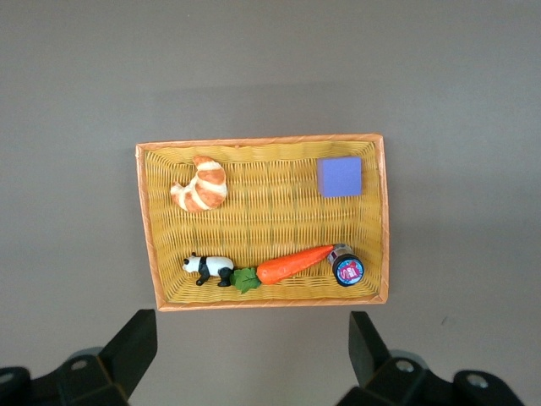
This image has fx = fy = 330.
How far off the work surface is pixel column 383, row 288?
7.1 cm
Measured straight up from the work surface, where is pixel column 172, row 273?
2.9 cm
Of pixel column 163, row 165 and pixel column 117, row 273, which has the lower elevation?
Pixel column 117, row 273
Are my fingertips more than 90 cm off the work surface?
Nope
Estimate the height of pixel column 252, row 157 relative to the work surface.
1.8 cm
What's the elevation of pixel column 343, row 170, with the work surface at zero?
6.9 cm
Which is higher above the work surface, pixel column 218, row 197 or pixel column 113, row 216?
Pixel column 218, row 197
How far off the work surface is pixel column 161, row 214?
2.8 cm
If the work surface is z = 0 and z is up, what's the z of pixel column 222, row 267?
3.4 cm
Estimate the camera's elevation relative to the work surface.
59.0 cm
